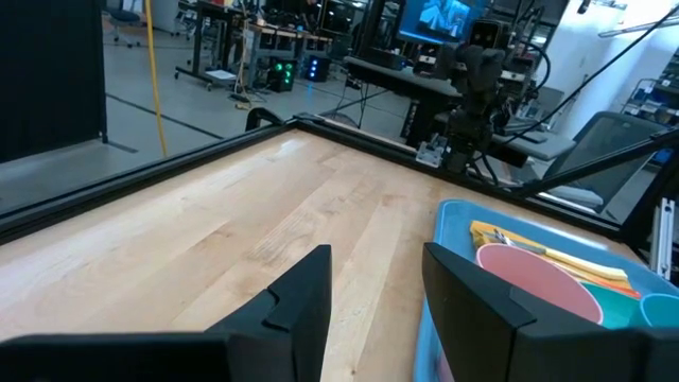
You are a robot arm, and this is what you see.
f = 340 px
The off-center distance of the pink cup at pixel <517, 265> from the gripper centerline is 13 cm right.
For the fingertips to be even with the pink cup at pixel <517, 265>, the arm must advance 14 cm.
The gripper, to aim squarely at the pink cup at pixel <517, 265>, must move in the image down.
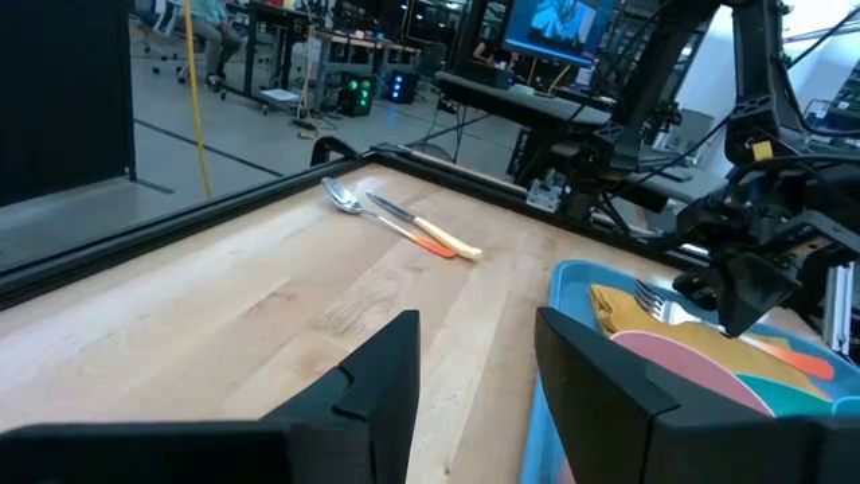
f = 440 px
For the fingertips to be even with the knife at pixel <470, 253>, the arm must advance 40 cm.
